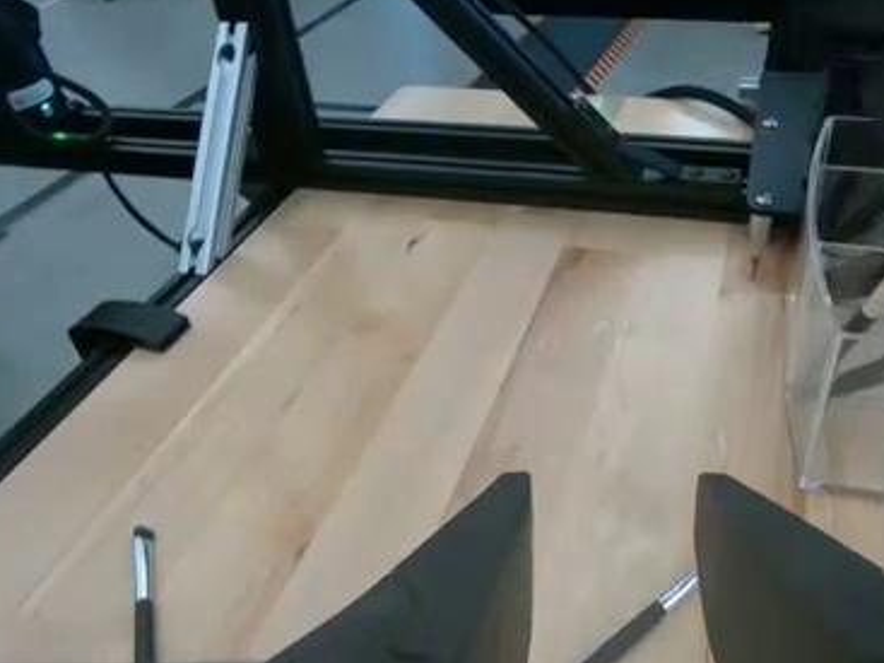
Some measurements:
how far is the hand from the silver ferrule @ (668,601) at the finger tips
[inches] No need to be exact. 7 in in a straight line.
